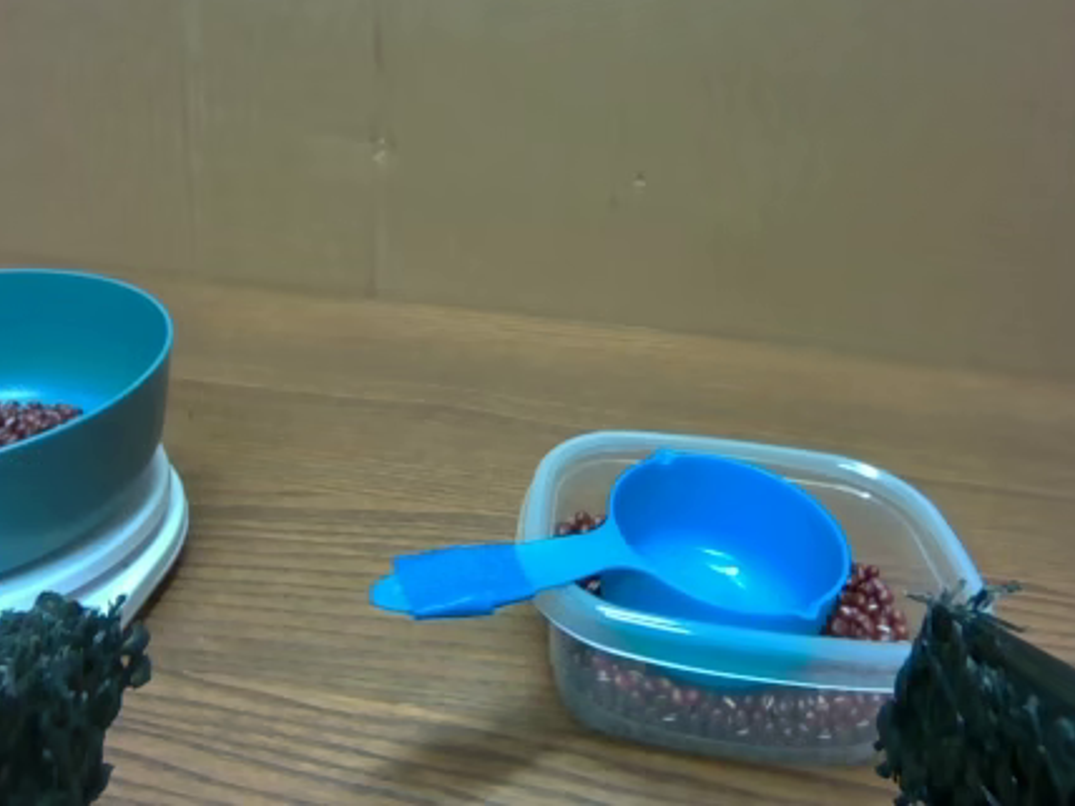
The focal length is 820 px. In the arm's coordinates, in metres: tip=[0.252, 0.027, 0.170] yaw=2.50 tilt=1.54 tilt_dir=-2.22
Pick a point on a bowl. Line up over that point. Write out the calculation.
Bowl: at (54, 337)
Going straight down, the gripper lands: below the picture
Offset right in the picture ≈ -0.212 m
Offset up in the picture ≈ 0.275 m
Picture right, in the arm's axes = (cos(yaw), sin(yaw)) = (cos(2.50), sin(2.50)) = (-0.801, 0.598)
Picture up, in the arm's axes = (-sin(yaw), cos(yaw)) = (-0.598, -0.801)
Move = offset right × picture right + offset up × picture up = -0.212 × (-0.801, 0.598) + 0.275 × (-0.598, -0.801) = (0.005, -0.347) m
Target = tip + move = (0.252, 0.027) + (0.005, -0.347) = (0.257, -0.320) m
Length of the move = √(0.005² + (-0.347)²) = 0.347 m
Already lined up (within 0.02 m)? 0.347 ≥ 0.02, so no
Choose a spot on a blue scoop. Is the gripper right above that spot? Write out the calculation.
Blue scoop: at (717, 546)
Going straight down, the gripper lands: below the picture
Offset right in the picture ≈ 0.090 m
Offset up in the picture ≈ 0.188 m
Picture right, in the arm's axes = (cos(yaw), sin(yaw)) = (cos(2.50), sin(2.50)) = (-0.801, 0.598)
Picture up, in the arm's axes = (-sin(yaw), cos(yaw)) = (-0.598, -0.801)
Move = offset right × picture right + offset up × picture up = 0.090 × (-0.801, 0.598) + 0.188 × (-0.598, -0.801) = (-0.185, -0.097) m
Target = tip + move = (0.252, 0.027) + (-0.185, -0.097) = (0.067, -0.070) m
Length of the move = √((-0.185)² + (-0.097)²) = 0.209 m
Lined up (within 0.02 m)? 0.209 ≥ 0.02, so no
